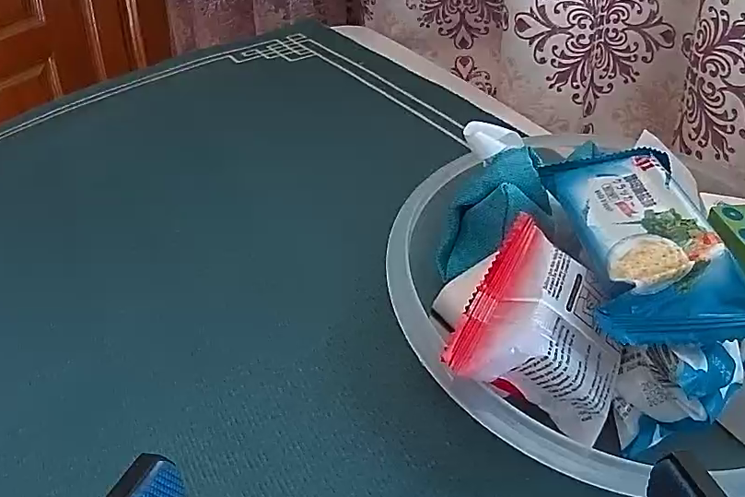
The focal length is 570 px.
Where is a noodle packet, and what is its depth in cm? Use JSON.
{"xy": [525, 328], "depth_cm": 17.8}
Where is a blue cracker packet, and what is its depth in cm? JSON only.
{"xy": [679, 287], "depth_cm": 16.9}
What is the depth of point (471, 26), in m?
0.538
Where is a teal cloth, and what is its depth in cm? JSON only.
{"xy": [499, 191], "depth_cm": 22.9}
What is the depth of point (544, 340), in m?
0.177
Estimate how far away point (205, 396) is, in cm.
21.9
